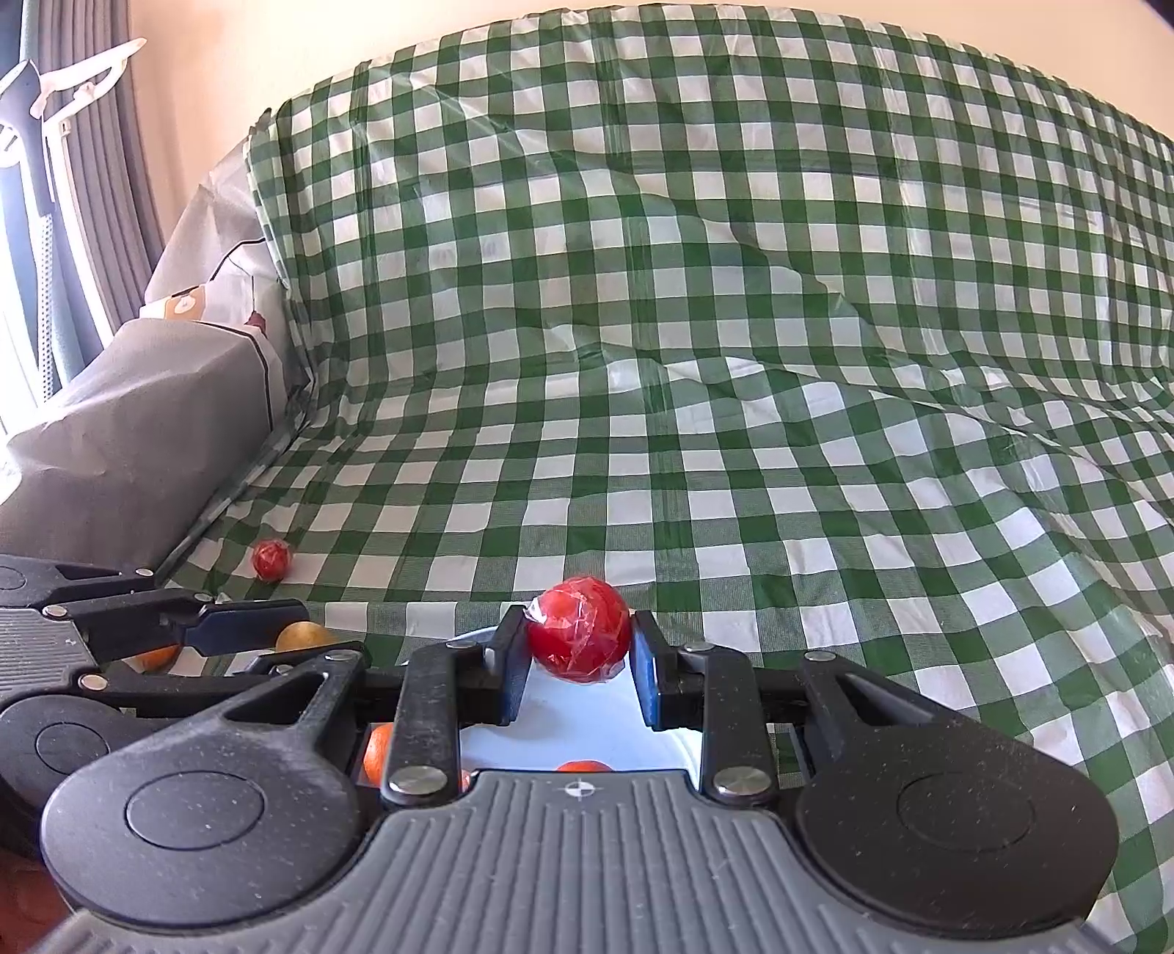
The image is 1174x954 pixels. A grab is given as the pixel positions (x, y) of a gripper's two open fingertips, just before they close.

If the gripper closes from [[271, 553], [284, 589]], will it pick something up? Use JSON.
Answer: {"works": true}

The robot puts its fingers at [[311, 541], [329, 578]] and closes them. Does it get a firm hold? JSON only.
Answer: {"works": false, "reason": "misses"}

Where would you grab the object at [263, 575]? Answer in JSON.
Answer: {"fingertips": [[269, 601], [288, 539]]}

